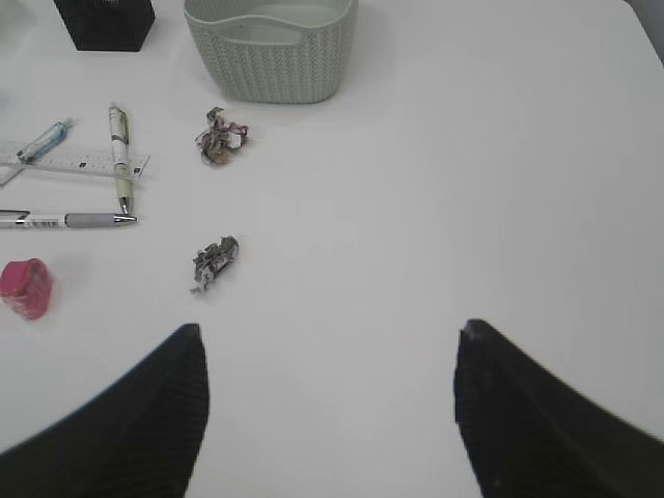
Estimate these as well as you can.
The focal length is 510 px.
Should a stitched panorama frame go on the right or left edge to reveal more space on the pink sharpener's side of the gripper?
Options: left | right

left

If you stood in front of the camera, facing it, which way, right or left, would you turn your head to look straight at the pink sharpener?
Options: right | left

right

